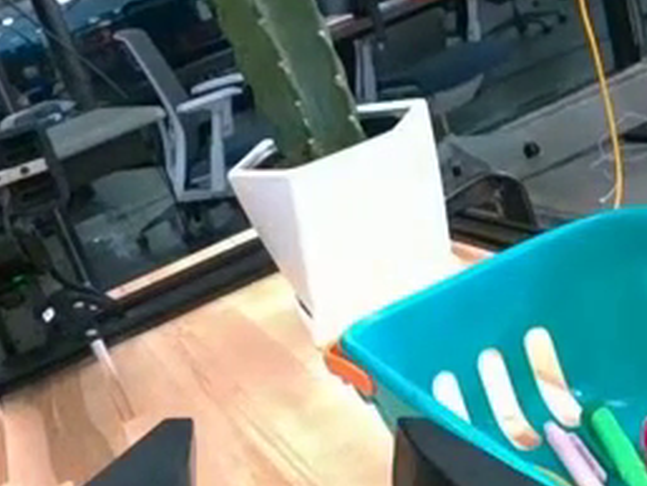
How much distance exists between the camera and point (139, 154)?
1231 mm

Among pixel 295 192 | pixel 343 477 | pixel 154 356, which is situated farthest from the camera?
pixel 154 356

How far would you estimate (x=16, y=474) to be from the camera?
0.552m

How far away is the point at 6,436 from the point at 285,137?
1.059 ft

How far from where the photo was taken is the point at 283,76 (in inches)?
21.70

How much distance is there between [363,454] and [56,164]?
0.316 metres

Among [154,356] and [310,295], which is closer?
[310,295]

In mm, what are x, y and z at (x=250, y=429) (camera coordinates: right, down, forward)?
(-47, 120, 516)

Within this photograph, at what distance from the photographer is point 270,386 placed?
563mm

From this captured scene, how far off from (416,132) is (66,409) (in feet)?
1.139

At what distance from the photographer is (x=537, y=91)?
4.441m

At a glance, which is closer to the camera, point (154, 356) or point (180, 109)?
point (154, 356)

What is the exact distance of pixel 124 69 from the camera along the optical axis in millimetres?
3468

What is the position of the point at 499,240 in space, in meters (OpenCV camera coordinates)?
(0.136, -0.001, 0.664)

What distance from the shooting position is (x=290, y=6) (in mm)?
540

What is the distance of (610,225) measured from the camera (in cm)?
40.1

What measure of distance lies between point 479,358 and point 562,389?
47 mm

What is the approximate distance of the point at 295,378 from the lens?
56.4 centimetres

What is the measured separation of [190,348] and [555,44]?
4.115m

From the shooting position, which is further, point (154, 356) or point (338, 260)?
point (154, 356)

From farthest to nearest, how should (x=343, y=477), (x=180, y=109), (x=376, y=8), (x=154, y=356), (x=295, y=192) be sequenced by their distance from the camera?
(x=180, y=109) → (x=376, y=8) → (x=154, y=356) → (x=295, y=192) → (x=343, y=477)

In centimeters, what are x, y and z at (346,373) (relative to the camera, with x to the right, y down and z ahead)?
(0.9, 5.5, 33.9)

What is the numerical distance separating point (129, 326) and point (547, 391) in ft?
1.445
